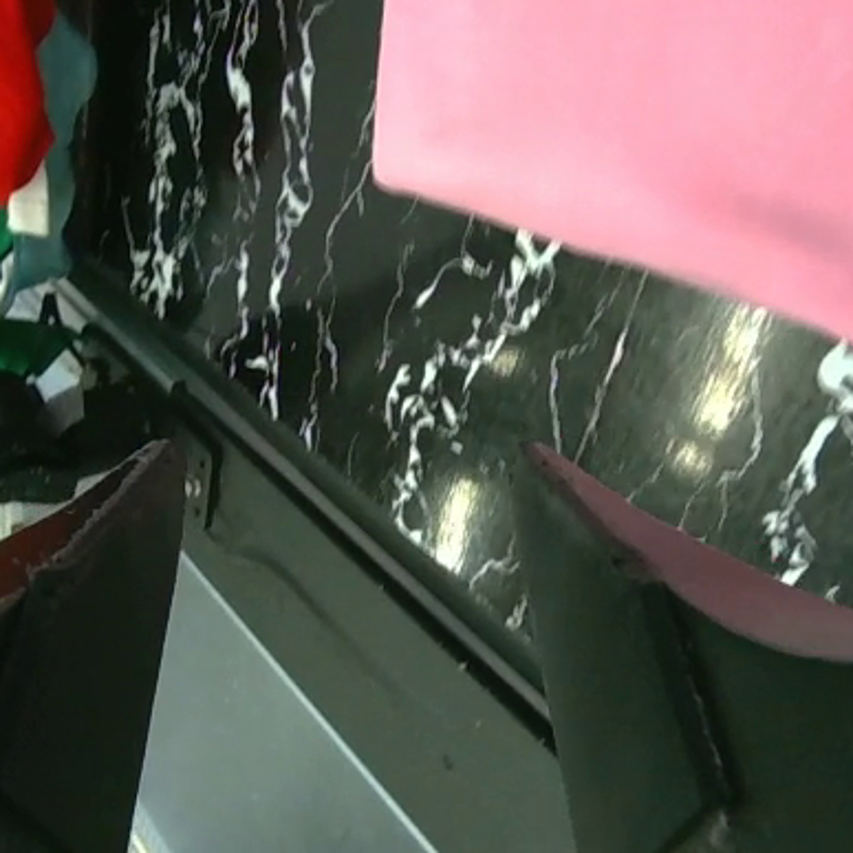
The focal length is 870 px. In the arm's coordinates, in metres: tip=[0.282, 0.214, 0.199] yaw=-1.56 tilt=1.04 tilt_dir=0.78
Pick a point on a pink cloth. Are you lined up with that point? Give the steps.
Pink cloth: pixel (724, 47)
Where the gripper would land if lowered vertically: (794, 325)
Gap right in the picture ≈ -0.022 m
Gap up in the picture ≈ 0.081 m
Picture right, in the arm's axes = (cos(yaw), sin(yaw)) = (cos(-1.56), sin(-1.56)) = (0.011, -1.000)
Picture up, in the arm's axes = (-sin(yaw), cos(yaw)) = (1.000, 0.011)
Move = gap right · picture right + gap up · picture up = -0.022 · (0.011, -1.000) + 0.081 · (1.000, 0.011) = (0.081, 0.023) m
Goal = tip + move = (0.282, 0.214) + (0.081, 0.023) = (0.363, 0.237) m
Length of the move = √(0.081² + 0.023²) = 0.084 m
Lined up (within 0.02 m)? 0.084 ≥ 0.02, so no
